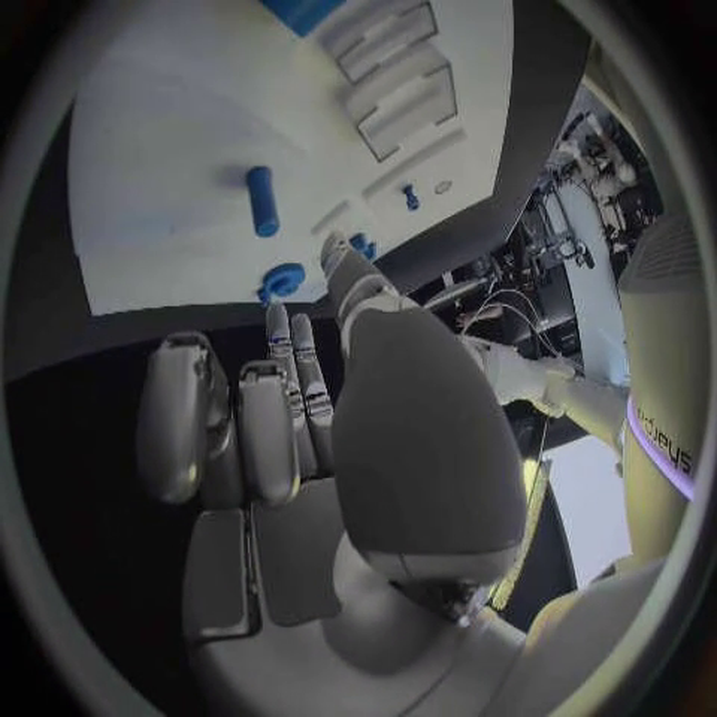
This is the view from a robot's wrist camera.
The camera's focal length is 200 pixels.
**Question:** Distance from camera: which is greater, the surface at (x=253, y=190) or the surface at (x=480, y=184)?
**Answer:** The surface at (x=480, y=184), it's more distant.

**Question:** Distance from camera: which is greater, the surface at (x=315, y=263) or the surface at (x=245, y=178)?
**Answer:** The surface at (x=315, y=263), it's more distant.

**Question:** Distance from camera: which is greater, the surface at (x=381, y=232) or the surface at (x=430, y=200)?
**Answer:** The surface at (x=381, y=232), it's more distant.

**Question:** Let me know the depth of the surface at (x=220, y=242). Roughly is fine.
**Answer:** Looks like 15 cm.

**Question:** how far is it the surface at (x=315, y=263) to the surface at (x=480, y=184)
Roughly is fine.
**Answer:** approx 25 cm

